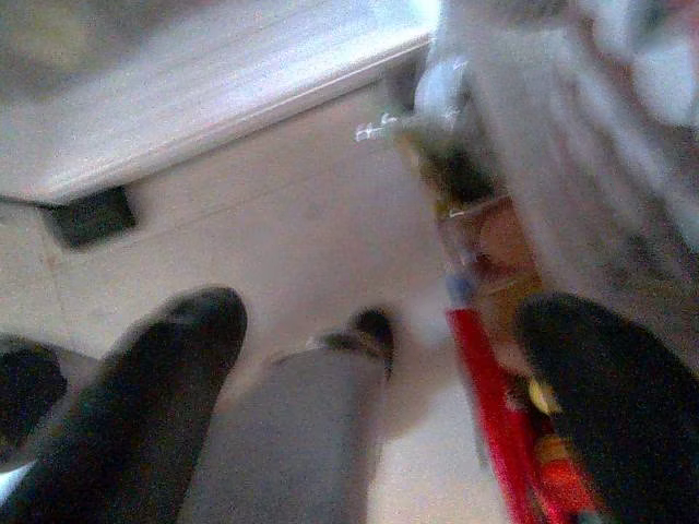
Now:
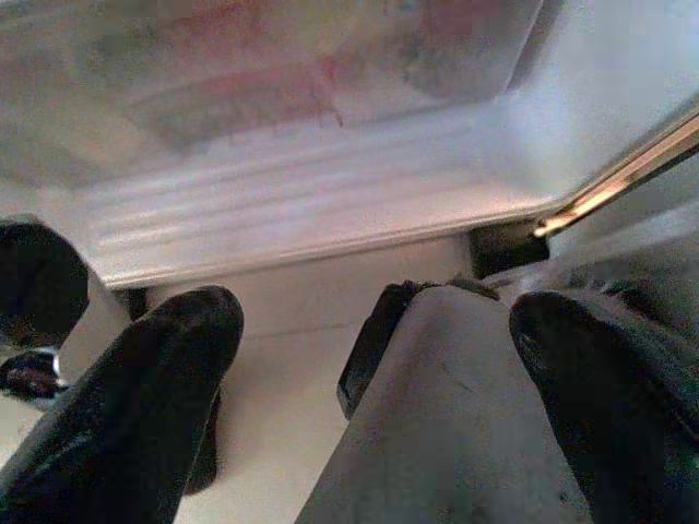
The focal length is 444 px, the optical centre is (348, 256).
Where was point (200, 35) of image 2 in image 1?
out of view
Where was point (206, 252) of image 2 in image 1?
[213, 108]
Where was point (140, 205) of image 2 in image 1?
[151, 83]
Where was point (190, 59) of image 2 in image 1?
out of view
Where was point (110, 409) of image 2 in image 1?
on the gripper
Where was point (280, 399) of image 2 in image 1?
[298, 236]
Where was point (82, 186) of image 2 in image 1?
[100, 76]
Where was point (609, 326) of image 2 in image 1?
on the gripper
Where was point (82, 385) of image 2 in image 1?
on the gripper
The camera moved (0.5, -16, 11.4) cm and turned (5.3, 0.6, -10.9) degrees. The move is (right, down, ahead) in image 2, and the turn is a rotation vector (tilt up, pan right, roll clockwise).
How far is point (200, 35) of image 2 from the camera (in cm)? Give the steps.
In image 1: out of view, so can't triangulate
Depth by eye ≈ 27.5 cm
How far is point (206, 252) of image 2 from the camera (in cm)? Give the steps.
In image 1: (213, 108)
Lens distortion: small
Without the rotation = (213, 108) rotated by (-5.3, -0.6, 10.9) degrees = (238, 129)
Parallax in y = 129 - 252 = -123 px
Pixels from centre = 129 - 256 = -127 px
Depth = (focal length × move down - pixels from centre × move ahead) / parallax = (444 × (-16) - (-127) × 11.4) / (-123) = (-7104 - (-1447.8)) / (-123) = -5656.2 / (-123) = 46.0 cm
